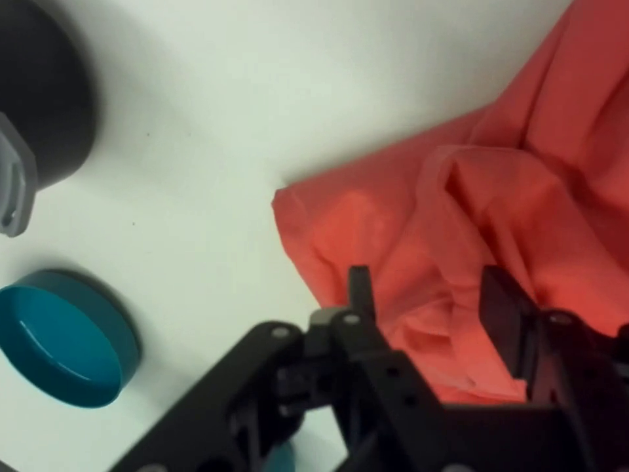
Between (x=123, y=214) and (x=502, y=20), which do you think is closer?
(x=502, y=20)

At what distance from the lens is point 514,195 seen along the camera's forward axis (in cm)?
19.1

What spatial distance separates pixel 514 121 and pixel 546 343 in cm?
11.5

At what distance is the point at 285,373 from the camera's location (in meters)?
0.112

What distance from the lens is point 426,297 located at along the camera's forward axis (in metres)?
0.201

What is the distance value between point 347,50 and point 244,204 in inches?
4.20

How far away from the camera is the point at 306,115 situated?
0.818 ft

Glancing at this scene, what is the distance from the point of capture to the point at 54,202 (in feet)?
1.076

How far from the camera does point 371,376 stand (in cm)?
9.5

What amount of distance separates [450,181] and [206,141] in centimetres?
14.8

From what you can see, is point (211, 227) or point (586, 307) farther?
point (211, 227)

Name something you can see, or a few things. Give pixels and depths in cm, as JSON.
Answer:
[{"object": "teal pan", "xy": [66, 337], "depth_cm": 39.2}]

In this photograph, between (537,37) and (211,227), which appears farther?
(211,227)

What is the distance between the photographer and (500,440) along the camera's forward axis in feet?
0.281

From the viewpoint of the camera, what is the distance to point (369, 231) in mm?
224

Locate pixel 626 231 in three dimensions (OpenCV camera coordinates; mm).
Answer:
(128, -2, 193)

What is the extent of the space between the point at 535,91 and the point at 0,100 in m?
0.225

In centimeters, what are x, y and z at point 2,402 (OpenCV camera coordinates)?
(-30.0, 16.0, 47.5)
